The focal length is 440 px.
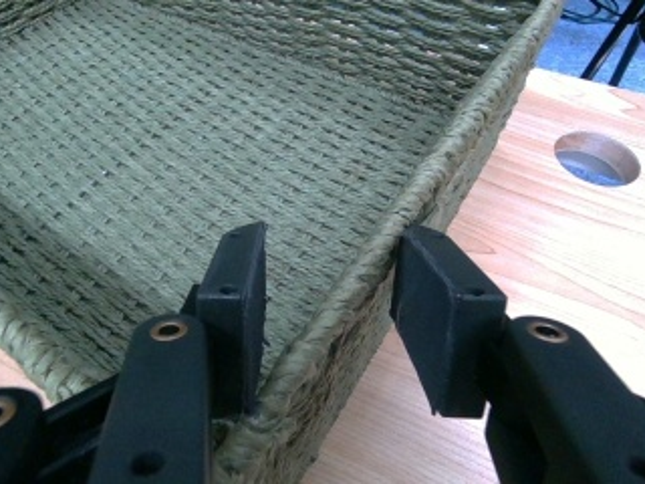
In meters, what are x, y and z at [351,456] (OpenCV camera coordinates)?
(0.012, 0.088, 0.180)

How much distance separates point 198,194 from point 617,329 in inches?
8.63

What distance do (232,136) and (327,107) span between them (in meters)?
0.063

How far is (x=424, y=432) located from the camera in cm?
18.7

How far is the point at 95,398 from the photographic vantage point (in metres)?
0.063

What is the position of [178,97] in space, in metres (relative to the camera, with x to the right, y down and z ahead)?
(-0.095, -0.095, 0.281)

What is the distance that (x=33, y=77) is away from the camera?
0.949 ft

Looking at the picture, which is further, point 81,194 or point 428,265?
point 81,194

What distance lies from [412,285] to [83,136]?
0.250 meters

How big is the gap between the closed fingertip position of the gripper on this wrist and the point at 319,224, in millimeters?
121

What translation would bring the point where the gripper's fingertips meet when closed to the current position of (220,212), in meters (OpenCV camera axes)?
(-0.055, -0.022, 0.120)

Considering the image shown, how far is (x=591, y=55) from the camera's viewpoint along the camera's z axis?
1481 millimetres

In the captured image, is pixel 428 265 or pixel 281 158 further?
pixel 281 158

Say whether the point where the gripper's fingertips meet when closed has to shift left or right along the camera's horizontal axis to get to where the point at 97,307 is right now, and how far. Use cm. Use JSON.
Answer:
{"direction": "left", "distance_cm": 10.4}

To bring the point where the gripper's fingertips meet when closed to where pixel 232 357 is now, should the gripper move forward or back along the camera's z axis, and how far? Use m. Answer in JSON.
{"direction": "back", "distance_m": 0.039}

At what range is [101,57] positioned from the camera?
303 mm

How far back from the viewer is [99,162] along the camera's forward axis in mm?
248

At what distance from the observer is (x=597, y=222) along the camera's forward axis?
0.253 m

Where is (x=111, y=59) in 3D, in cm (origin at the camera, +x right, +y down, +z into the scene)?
(-15.1, -13.1, 30.2)

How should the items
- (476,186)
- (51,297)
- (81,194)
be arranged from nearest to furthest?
(51,297) → (81,194) → (476,186)

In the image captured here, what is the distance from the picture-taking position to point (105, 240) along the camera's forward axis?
0.218 m

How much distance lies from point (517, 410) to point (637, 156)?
292 mm

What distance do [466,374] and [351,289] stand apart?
0.027 m

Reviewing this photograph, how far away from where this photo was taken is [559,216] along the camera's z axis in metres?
0.254

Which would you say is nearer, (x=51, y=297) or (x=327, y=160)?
(x=51, y=297)

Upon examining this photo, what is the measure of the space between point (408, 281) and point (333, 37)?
0.233 meters

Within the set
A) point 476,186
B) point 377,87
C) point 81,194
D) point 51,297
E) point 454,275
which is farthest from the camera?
point 377,87
